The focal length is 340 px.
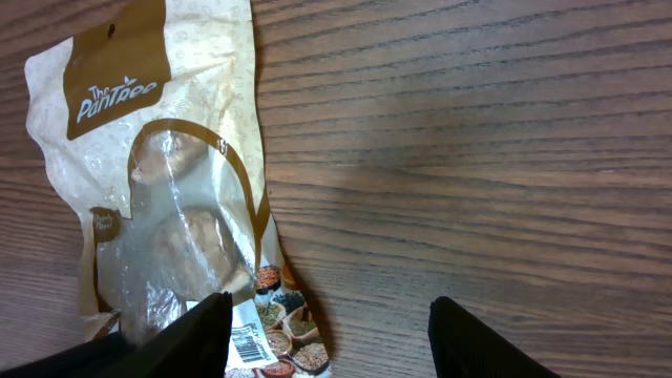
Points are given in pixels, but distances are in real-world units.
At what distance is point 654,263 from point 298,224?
0.539ft

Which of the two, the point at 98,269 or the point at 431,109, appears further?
the point at 98,269

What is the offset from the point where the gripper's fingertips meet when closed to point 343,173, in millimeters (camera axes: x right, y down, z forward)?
(6, -42, 79)

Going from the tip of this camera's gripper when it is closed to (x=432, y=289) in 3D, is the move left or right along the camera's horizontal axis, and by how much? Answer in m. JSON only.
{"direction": "right", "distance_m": 0.051}

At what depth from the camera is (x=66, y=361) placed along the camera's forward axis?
15.5 cm

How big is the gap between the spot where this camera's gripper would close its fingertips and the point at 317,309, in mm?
104

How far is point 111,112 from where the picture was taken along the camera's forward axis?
182mm

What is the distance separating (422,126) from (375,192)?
0.039 metres

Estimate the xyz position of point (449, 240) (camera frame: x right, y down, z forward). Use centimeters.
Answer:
(5.8, 2.6, 16.8)

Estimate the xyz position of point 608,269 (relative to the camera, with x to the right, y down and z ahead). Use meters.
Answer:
(0.125, 0.037, 0.153)

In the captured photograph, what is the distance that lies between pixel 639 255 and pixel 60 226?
12.99 inches

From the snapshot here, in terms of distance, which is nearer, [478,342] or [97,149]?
[478,342]

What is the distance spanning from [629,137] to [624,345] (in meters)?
0.097

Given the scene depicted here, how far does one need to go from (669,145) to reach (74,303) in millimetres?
352

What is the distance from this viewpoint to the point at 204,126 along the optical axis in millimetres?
172

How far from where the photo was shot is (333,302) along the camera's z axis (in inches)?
7.47

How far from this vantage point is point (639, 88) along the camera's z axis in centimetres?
13.7

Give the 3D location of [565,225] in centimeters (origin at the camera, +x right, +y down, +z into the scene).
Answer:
(10.6, 1.7, 15.4)

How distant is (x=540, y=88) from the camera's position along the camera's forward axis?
5.74 inches

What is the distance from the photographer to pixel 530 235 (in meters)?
0.158

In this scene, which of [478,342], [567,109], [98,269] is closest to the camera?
[478,342]

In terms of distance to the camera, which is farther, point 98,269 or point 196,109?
point 98,269

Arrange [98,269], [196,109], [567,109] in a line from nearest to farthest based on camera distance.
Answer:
1. [567,109]
2. [196,109]
3. [98,269]

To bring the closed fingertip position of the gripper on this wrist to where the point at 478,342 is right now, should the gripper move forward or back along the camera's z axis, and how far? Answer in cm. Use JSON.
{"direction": "back", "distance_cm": 2.9}

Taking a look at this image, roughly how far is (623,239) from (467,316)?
12.1cm

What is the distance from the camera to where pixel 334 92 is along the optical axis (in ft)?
0.549

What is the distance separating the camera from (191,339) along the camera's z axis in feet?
0.231
